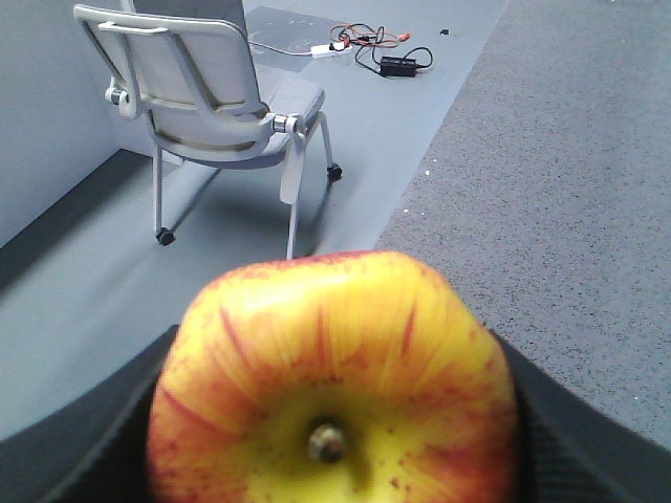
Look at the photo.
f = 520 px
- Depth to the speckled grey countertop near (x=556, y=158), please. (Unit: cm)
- approximately 76.8 cm
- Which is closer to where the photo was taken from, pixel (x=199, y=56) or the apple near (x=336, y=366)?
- the apple near (x=336, y=366)
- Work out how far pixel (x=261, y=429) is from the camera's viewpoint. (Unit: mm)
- approximately 85 mm
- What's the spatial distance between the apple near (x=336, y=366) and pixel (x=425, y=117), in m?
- approximately 2.323 m
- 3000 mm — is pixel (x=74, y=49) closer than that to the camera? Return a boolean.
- true
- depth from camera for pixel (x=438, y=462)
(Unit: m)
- approximately 0.085 m
